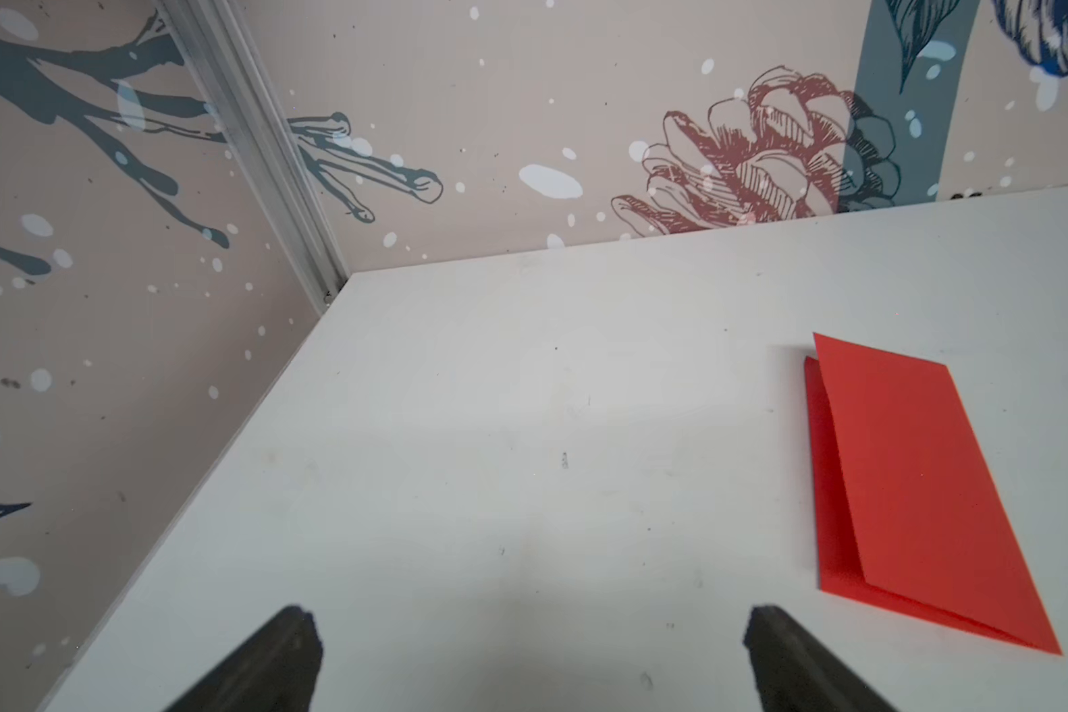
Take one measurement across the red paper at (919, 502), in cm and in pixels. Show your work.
Real size ~ 9.0 cm
Endpoints: (818, 543), (990, 474)
Size in pixels = sqrt((990 - 818)**2 + (543 - 474)**2) = 185 px
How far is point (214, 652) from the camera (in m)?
0.215
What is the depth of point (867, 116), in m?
0.414
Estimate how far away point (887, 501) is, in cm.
19.6
